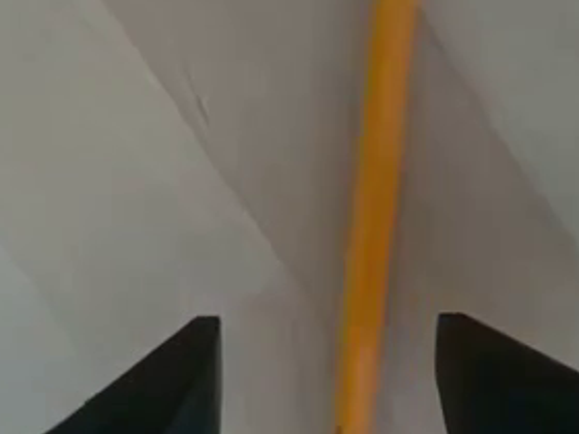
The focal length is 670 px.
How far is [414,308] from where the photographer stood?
0.132m

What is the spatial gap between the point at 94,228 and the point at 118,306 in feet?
0.056

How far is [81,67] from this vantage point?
0.437 ft

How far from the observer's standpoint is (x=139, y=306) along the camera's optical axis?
0.456 feet

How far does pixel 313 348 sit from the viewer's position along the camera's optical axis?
13.6 cm

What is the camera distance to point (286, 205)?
0.132 meters

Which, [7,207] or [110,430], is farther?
[7,207]

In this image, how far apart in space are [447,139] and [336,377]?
0.170 feet

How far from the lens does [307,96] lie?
0.421 feet

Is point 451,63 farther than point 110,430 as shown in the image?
Yes

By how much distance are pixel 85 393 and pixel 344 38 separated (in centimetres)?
9.1

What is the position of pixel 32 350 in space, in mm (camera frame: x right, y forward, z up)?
(-56, 144, -29)

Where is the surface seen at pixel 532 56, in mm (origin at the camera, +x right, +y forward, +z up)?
(43, 123, 29)

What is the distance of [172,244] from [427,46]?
0.204 feet

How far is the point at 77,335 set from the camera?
14.2 cm

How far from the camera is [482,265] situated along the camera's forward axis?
0.129 meters
